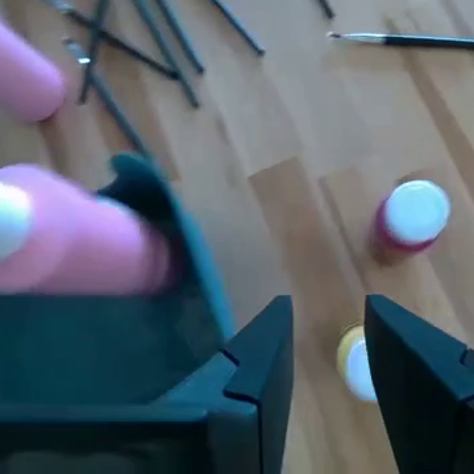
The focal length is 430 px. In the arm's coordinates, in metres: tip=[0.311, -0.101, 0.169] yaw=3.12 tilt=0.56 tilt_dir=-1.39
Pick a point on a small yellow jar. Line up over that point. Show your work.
Small yellow jar: at (356, 362)
Where the gripper would land: (346, 316)
Offset right in the image ≈ 0.005 m
Offset up in the image ≈ -0.021 m
Image right, in the arm's axes = (cos(yaw), sin(yaw)) = (cos(3.12), sin(3.12)) = (-1.000, 0.022)
Image up, in the arm's axes = (-sin(yaw), cos(yaw)) = (-0.022, -1.000)
Move = offset right × image right + offset up × image up = 0.005 × (-1.000, 0.022) + (-0.021) × (-0.022, -1.000) = (-0.005, 0.021) m
Goal = tip + move = (0.311, -0.101) + (-0.005, 0.021) = (0.306, -0.080) m
Distance to move = √((-0.005)² + 0.021²) = 0.022 m
Lined up to begin with (within 0.02 m)? 0.022 ≥ 0.02, so no
